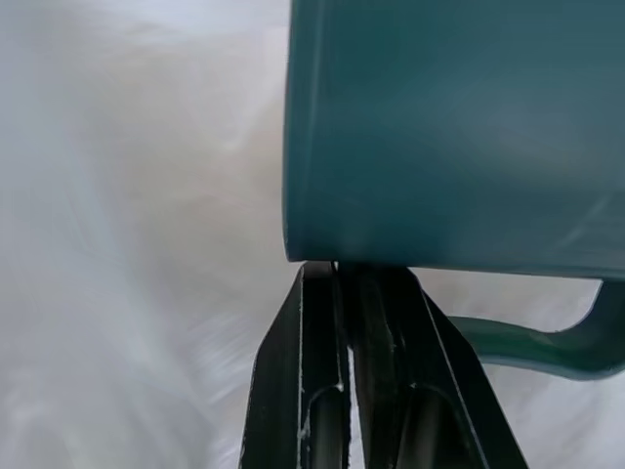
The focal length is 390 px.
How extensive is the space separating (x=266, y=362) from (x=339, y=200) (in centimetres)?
2.9

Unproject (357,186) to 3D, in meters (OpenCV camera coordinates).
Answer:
(0.008, -0.008, 0.061)

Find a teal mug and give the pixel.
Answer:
[459,128]

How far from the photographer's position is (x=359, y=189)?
6.2 centimetres

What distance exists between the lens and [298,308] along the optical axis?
0.221ft

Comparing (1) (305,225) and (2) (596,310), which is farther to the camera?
(2) (596,310)

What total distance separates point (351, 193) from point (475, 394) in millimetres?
36

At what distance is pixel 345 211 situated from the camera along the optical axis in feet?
0.213

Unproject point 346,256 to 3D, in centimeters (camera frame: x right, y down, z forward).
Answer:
(0.7, 0.4, 7.3)

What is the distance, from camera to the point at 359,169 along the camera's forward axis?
60mm

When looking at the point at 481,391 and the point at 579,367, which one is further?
the point at 579,367

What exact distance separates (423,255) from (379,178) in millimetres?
20

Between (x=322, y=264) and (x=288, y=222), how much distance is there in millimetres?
13

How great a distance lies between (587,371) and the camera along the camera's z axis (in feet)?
0.293

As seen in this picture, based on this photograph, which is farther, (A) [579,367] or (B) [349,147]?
(A) [579,367]

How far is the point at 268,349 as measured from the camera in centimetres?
6.4

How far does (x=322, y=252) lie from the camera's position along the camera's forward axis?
0.072 meters

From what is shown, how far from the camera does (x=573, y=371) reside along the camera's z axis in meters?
0.090
